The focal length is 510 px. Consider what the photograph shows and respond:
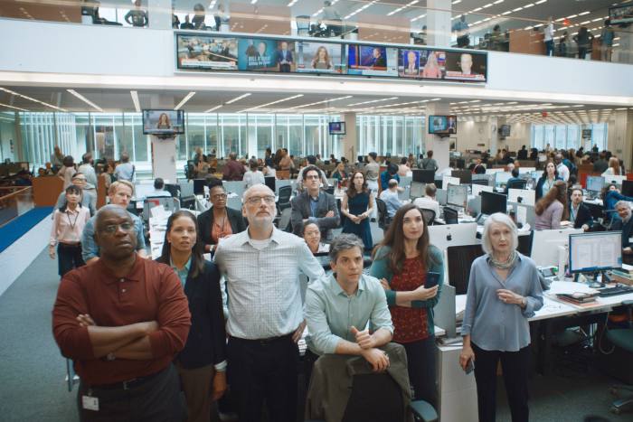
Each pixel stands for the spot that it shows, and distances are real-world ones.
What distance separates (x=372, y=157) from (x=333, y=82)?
2.45 metres

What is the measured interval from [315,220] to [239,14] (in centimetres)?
818

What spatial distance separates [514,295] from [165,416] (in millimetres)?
2101

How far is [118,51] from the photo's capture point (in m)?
11.0

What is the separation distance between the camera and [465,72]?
1431 cm

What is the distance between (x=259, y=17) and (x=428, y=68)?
4772mm

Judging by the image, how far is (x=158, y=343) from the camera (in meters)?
2.08

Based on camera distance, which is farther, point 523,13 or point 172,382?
point 523,13

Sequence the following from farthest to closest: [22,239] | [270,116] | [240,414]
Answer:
[270,116] → [22,239] → [240,414]

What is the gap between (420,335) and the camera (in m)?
3.13

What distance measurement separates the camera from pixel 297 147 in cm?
2752

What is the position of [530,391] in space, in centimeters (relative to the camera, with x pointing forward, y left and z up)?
(437, -185, -156)

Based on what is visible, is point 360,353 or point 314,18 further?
point 314,18

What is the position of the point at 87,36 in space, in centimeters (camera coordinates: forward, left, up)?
(1077, 489, 372)

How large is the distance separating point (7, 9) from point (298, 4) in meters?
11.6

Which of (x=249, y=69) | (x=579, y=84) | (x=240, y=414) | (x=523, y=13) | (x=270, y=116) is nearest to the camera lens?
(x=240, y=414)

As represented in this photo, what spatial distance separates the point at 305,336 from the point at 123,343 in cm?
164

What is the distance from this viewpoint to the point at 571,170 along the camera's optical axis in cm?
1368

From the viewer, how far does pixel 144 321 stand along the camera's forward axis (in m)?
2.11

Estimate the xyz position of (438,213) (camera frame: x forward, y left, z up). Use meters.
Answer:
(8.64, -2.08, -0.05)

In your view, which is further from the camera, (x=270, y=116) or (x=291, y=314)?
(x=270, y=116)

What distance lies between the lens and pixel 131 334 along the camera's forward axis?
2031mm

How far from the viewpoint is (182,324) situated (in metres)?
2.16
